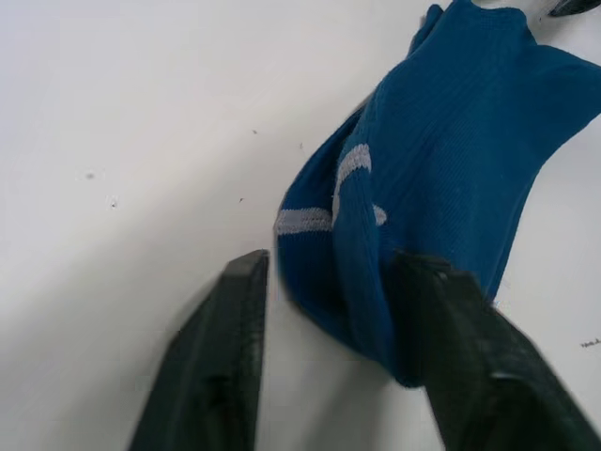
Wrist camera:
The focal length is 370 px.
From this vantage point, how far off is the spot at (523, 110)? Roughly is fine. 6 inches
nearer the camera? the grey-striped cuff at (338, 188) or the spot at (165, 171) the grey-striped cuff at (338, 188)
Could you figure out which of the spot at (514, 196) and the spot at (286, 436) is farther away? the spot at (514, 196)
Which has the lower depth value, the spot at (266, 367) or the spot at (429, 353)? the spot at (429, 353)
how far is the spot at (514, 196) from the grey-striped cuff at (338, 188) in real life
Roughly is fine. 3 inches
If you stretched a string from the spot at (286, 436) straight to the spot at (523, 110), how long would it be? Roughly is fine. 6 inches
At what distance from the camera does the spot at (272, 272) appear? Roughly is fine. 4 inches
